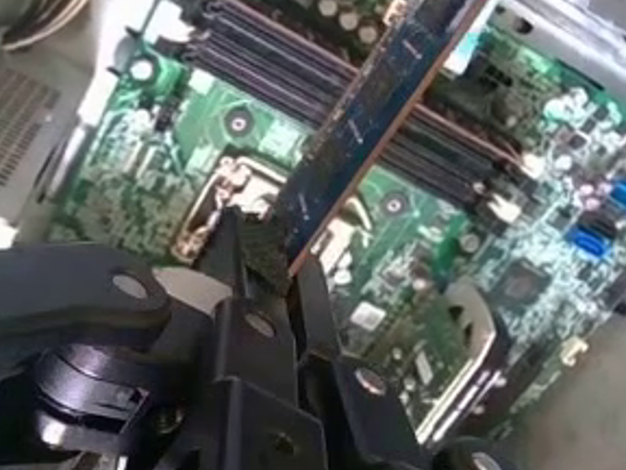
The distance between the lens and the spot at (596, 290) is 40.0 centimetres.
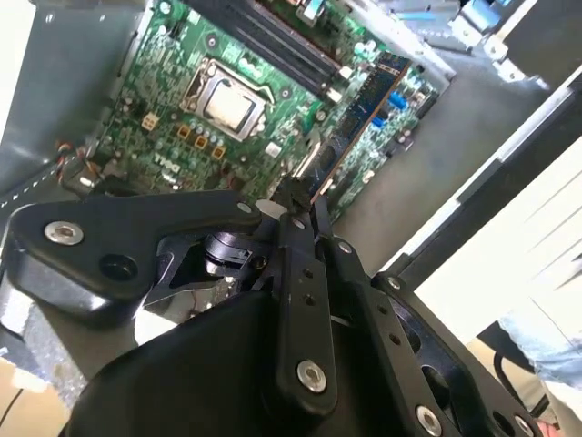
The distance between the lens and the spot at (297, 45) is 30.0 centimetres.
